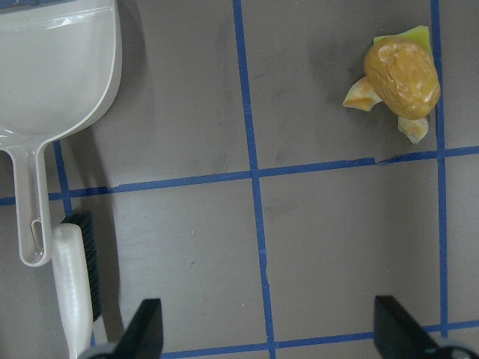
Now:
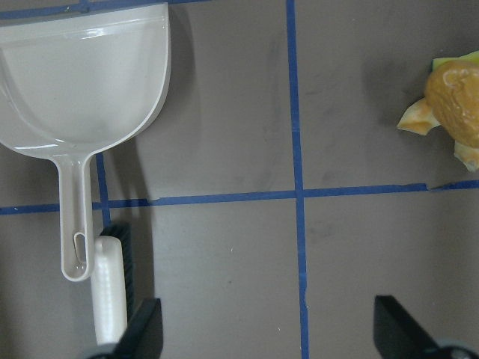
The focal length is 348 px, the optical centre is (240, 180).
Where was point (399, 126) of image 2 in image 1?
[344, 104]
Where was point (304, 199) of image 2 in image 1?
[260, 178]
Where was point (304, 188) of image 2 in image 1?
[259, 168]
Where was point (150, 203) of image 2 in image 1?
[110, 191]
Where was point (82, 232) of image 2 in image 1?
[39, 219]
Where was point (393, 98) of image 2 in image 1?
[338, 77]
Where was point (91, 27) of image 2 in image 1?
[41, 19]
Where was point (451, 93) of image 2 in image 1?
[385, 68]
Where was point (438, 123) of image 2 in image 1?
[379, 98]
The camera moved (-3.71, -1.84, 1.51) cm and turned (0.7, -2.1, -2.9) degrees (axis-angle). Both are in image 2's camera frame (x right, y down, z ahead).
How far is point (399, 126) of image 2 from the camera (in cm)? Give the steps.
Match in image 1: (344, 104)
Lens distortion: small
With the camera's turn undone = (344, 104) rotated by (-0.7, 2.1, 2.9) degrees = (361, 113)
Disparity in x = 361 − 399 = -38 px
Pixels from centre = 361 − 240 = 121 px
Depth = (focal length × move right − pixels from centre × move ahead) / disparity = (348 × (-3.71) − 121 × 1.51) / (-38) = (-1291.08 − 182.71) / (-38) = -1473.79 / (-38) = 38.8 cm
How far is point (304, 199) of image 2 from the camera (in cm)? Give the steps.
Match in image 1: (260, 178)
Lens distortion: small
With the camera's turn undone = (260, 178) rotated by (-0.7, 2.1, 2.9) degrees = (273, 184)
Disparity in x = 273 − 304 = -31 px
Pixels from centre = 273 − 240 = 33 px
Depth = (focal length × move right − pixels from centre × move ahead) / disparity = (348 × (-3.71) − 33 × 1.51) / (-31) = (-1291.08 − 49.83) / (-31) = -1340.91 / (-31) = 43.3 cm
